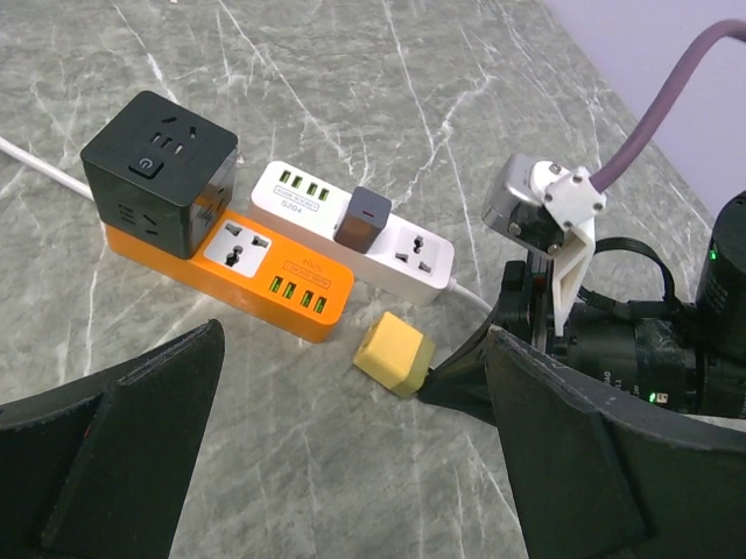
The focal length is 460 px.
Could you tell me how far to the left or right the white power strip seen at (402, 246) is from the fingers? Roughly 27 millimeters right for the white power strip seen at (402, 246).
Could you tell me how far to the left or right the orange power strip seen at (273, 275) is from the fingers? Roughly 59 millimeters left for the orange power strip seen at (273, 275).
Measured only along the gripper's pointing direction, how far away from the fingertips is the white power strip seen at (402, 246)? About 161 millimeters, forward only.
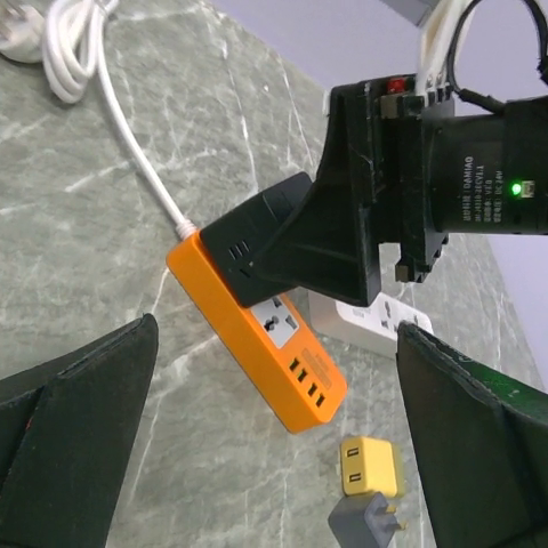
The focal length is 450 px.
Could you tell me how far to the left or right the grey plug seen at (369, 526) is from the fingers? Roughly 56 millimeters right for the grey plug seen at (369, 526).
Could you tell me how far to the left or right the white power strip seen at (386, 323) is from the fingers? Roughly 91 millimeters right for the white power strip seen at (386, 323).
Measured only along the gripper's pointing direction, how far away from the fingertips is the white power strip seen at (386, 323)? About 153 millimeters, forward only.
